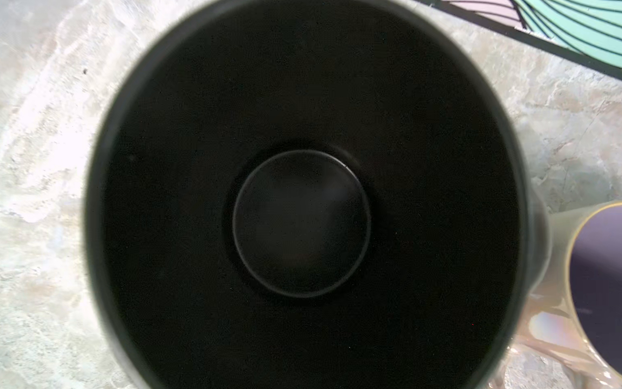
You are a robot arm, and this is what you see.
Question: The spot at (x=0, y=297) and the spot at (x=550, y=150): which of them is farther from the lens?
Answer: The spot at (x=550, y=150)

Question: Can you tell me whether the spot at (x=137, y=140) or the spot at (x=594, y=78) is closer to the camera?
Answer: The spot at (x=137, y=140)

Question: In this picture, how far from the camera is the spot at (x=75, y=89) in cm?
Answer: Approx. 26.0 centimeters

